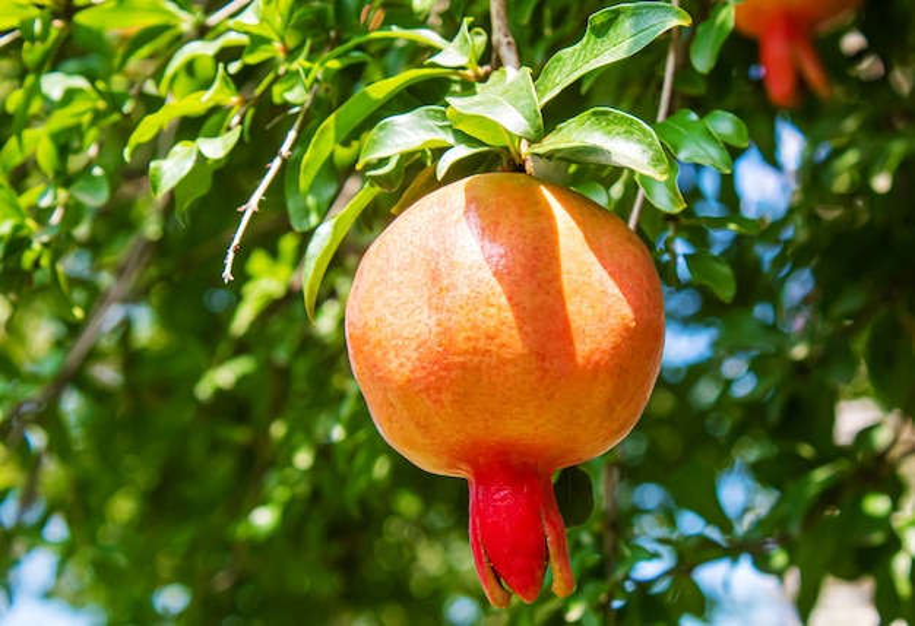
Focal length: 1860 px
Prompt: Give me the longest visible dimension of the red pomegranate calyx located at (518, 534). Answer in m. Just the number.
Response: 0.037

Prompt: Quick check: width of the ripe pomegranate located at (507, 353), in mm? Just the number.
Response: 79

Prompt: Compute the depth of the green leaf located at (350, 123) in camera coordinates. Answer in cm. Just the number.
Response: 55.3

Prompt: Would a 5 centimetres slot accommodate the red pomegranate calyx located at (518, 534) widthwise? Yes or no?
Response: Yes

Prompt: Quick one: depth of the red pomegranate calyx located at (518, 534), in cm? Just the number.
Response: 48.7

